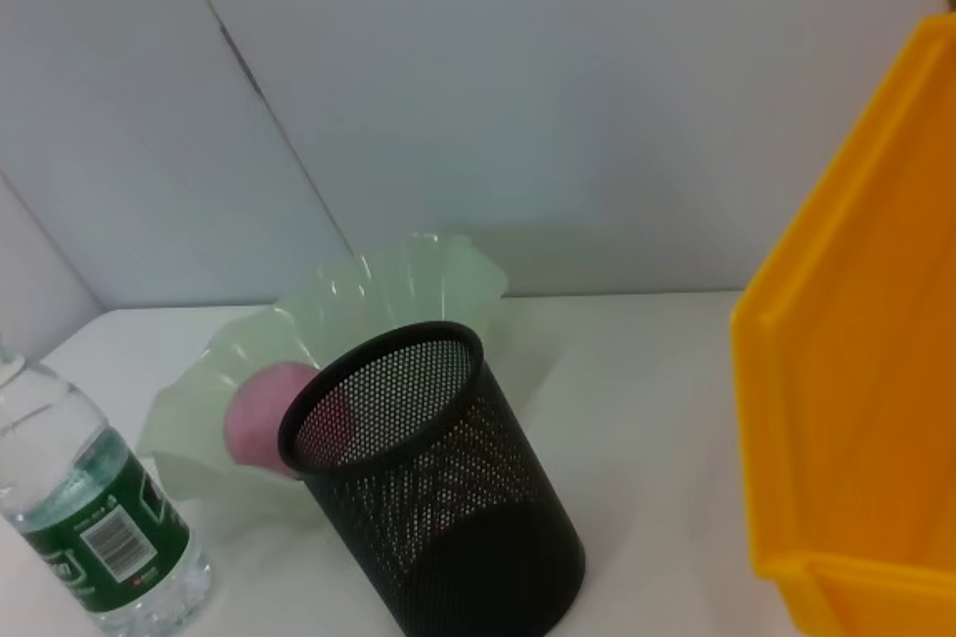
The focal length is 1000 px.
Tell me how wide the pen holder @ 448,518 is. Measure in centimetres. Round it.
Approx. 8 cm
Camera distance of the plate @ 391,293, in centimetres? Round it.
Approx. 60 cm
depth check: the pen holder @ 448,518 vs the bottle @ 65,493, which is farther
The bottle
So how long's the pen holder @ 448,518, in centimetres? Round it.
Approx. 13 cm
